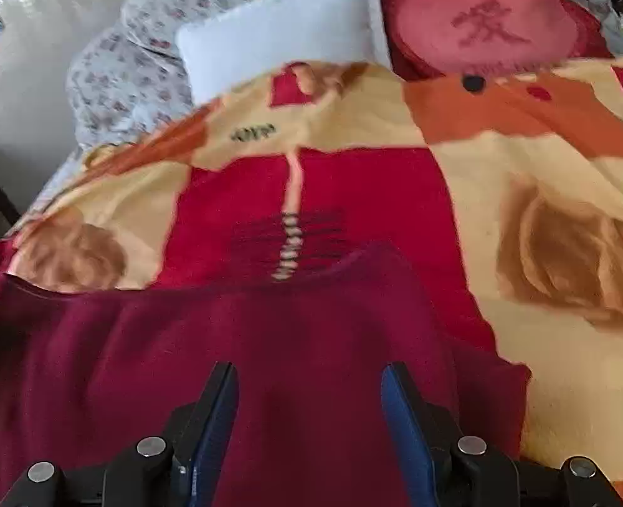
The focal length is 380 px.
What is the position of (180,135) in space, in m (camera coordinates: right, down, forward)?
(-0.161, -0.148, 0.441)

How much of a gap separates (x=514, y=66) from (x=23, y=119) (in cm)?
162.5

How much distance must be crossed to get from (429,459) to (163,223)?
1.153 ft

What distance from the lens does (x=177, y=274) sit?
0.329 metres

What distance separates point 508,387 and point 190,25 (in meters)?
0.834

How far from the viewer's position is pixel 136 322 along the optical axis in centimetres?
20.7

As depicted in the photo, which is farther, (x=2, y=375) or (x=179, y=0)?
(x=179, y=0)

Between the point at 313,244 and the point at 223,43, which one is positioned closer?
the point at 313,244

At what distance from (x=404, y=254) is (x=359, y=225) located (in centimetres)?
4.6

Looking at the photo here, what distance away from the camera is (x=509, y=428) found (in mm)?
119

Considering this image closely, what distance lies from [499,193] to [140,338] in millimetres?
259

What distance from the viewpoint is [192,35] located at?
0.664 metres

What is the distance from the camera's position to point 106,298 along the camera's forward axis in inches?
9.02

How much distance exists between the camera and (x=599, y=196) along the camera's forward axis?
24.1cm

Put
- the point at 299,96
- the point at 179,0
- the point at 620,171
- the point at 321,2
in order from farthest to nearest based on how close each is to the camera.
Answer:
the point at 179,0, the point at 321,2, the point at 299,96, the point at 620,171

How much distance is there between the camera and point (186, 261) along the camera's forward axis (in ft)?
1.101

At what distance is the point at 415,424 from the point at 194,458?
0.051 m

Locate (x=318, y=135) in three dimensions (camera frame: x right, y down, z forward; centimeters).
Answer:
(0.7, -11.4, 35.9)

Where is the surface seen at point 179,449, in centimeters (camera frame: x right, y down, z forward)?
(-2.9, 4.3, 7.3)

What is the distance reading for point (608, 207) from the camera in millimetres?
235

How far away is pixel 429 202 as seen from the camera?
0.275m

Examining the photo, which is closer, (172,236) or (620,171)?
(620,171)

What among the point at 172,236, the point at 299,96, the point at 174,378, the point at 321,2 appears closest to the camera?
the point at 174,378
